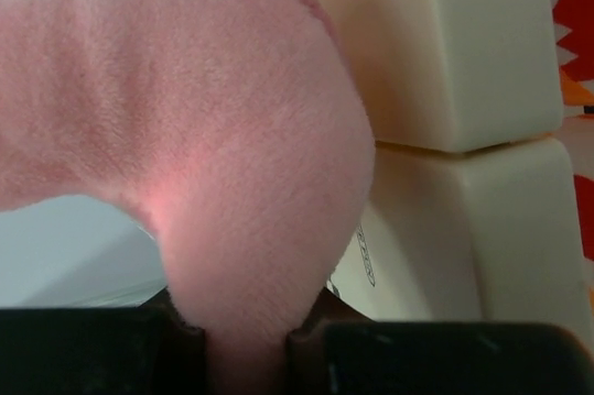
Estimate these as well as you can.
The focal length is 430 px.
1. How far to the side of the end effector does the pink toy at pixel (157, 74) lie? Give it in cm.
Left 1.4 cm
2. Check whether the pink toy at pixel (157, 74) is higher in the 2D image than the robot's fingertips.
Yes
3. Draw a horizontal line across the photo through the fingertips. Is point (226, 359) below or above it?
Below
